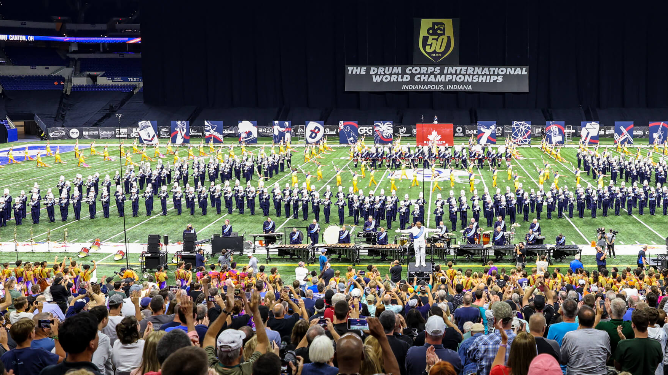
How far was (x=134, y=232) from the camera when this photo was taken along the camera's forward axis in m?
21.7

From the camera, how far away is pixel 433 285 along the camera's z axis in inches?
476

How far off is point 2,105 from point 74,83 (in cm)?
755

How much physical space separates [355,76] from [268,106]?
7188 millimetres

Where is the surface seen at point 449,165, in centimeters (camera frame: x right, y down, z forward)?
(531, -101, 3165)

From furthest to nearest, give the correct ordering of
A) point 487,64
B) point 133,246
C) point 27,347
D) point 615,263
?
point 487,64
point 133,246
point 615,263
point 27,347

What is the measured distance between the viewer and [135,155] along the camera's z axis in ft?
128

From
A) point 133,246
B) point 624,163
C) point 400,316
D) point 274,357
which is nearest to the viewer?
point 274,357

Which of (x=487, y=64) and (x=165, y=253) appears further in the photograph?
(x=487, y=64)

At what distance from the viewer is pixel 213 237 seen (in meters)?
18.4

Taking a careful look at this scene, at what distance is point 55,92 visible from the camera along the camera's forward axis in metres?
57.0

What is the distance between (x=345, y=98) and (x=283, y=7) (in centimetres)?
823

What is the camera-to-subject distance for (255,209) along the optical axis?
24.4 m

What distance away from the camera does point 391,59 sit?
169 feet

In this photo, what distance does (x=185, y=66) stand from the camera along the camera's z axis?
53921 mm

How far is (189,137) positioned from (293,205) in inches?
878

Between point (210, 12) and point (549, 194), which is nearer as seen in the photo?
point (549, 194)

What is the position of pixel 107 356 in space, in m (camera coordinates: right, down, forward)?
(-1.71, 1.29, 5.61)

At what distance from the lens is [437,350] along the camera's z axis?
555cm

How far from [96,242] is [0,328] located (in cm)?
1305

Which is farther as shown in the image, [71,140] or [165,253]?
[71,140]

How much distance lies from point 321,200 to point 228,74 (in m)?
33.2

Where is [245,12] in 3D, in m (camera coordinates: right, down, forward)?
(-6.48, -13.11, 52.97)
